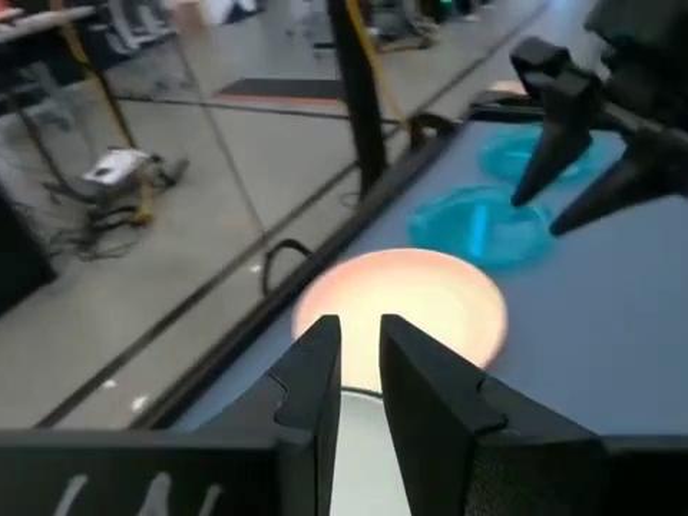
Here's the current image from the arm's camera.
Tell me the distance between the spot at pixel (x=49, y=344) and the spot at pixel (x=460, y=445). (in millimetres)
~2185 mm

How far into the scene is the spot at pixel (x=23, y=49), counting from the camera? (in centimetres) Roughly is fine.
~235 cm

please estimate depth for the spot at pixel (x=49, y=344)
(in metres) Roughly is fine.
~1.83 m

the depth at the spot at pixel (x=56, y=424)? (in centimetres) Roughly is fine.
~150 cm

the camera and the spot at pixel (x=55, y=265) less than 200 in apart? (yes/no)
yes

